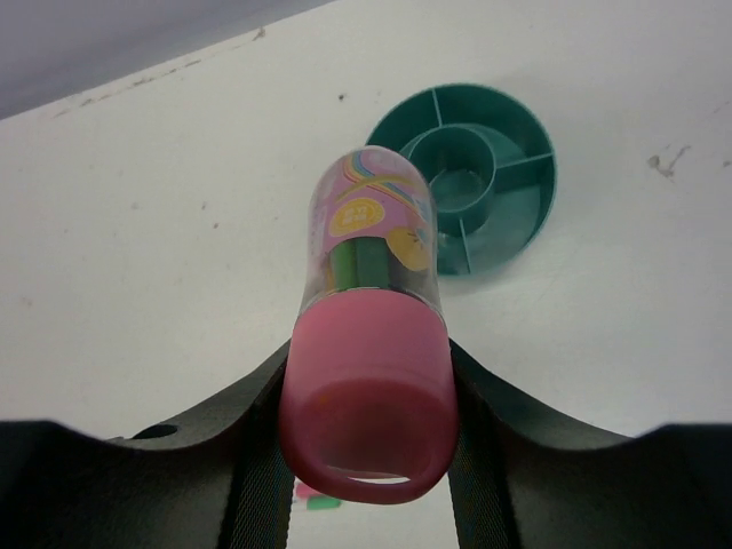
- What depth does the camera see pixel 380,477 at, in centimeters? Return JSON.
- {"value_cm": 9.8}
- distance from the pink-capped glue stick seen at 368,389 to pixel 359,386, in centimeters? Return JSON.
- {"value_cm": 0.2}
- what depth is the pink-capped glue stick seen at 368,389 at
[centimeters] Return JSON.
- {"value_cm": 9.1}
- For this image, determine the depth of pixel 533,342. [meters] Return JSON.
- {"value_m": 0.402}
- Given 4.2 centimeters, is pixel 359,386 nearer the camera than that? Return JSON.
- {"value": false}
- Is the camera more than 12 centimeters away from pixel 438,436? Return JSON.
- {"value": false}
